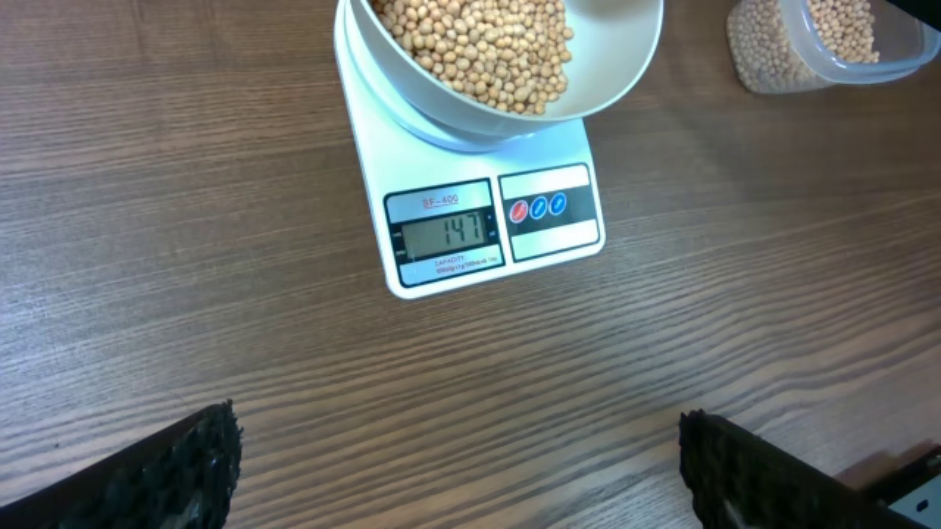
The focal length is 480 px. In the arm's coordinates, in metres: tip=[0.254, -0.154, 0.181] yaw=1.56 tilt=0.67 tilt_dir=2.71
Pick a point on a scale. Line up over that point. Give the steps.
Scale: pixel (485, 204)
Going straight down, the gripper lands at: (368, 370)
Error right in the image: about 0.065 m
Error up in the image: about 0.100 m
Image right, in the arm's axes = (cos(yaw), sin(yaw)) = (cos(1.56), sin(1.56)) = (0.011, 1.000)
Image up, in the arm's axes = (-sin(yaw), cos(yaw)) = (-1.000, 0.011)
Move = error right * image right + error up * image up = 0.065 * (0.011, 1.000) + 0.100 * (-1.000, 0.011) = (-0.099, 0.066) m
New position = tip + move = (0.254, -0.154) + (-0.099, 0.066) = (0.155, -0.088) m
Distance to move = sqrt((-0.099)^2 + 0.066^2) = 0.119 m
Lined up already (within 0.02 m)? 0.119 >= 0.02, so no
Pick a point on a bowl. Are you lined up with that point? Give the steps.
Bowl: pixel (615, 24)
Going straight down, the gripper lands at: (368, 370)
Error right in the image: about 0.125 m
Error up in the image: about 0.199 m
Image right, in the arm's axes = (cos(yaw), sin(yaw)) = (cos(1.56), sin(1.56)) = (0.011, 1.000)
Image up, in the arm's axes = (-sin(yaw), cos(yaw)) = (-1.000, 0.011)
Move = error right * image right + error up * image up = 0.125 * (0.011, 1.000) + 0.199 * (-1.000, 0.011) = (-0.198, 0.127) m
New position = tip + move = (0.254, -0.154) + (-0.198, 0.127) = (0.056, -0.027) m
Distance to move = sqrt((-0.198)^2 + 0.127^2) = 0.235 m
Lined up (within 0.02 m)? 0.235 >= 0.02, so no
